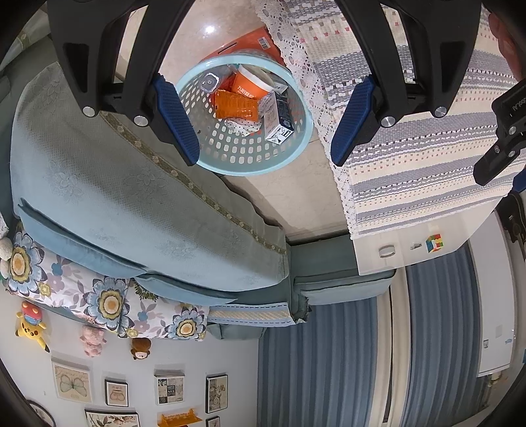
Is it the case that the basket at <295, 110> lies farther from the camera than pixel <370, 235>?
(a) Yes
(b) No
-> (b)
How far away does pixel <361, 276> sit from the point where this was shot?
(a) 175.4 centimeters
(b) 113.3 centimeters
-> (b)
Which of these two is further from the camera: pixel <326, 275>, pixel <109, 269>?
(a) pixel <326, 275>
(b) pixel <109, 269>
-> (a)
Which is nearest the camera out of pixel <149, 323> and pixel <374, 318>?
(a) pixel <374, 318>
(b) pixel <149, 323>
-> (b)
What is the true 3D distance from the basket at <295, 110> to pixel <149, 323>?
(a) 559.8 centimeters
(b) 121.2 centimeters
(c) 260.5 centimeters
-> (b)
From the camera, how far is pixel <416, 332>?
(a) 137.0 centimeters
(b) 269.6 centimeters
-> (a)
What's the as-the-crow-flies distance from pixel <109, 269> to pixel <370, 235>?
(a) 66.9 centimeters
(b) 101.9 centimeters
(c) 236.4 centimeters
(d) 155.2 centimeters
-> (b)
